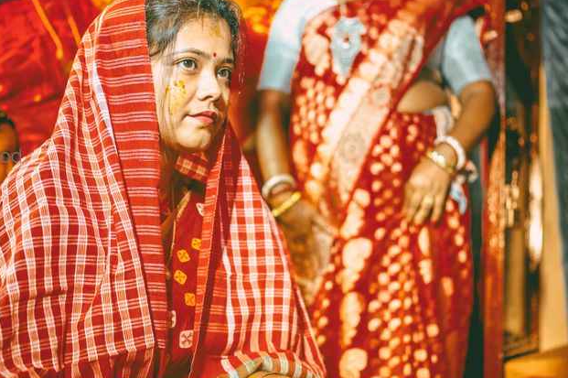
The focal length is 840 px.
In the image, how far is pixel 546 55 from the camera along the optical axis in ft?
7.49

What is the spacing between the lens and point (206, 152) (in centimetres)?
197

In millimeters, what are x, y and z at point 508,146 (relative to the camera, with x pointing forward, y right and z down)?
(2201, 589, -111)

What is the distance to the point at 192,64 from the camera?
1864 mm

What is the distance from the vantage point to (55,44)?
2.20 meters

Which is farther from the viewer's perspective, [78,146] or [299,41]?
[299,41]

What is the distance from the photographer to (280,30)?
7.29 ft

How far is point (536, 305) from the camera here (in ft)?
7.28

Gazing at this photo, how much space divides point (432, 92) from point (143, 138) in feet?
2.65

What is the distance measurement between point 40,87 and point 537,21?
1.34 metres

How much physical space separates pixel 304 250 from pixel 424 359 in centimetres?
40

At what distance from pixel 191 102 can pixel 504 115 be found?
85 cm

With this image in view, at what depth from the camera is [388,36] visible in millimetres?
2183

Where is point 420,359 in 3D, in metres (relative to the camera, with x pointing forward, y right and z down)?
(2.09, 0.34, 0.42)

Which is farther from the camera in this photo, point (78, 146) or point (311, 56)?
point (311, 56)

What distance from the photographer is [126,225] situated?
1.74m

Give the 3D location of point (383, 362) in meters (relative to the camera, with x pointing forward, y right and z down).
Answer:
(2.08, 0.25, 0.43)

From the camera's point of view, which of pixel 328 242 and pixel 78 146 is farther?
pixel 328 242

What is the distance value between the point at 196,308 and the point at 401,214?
1.98ft

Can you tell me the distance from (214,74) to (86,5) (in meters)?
0.56

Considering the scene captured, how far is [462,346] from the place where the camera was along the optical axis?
6.97ft
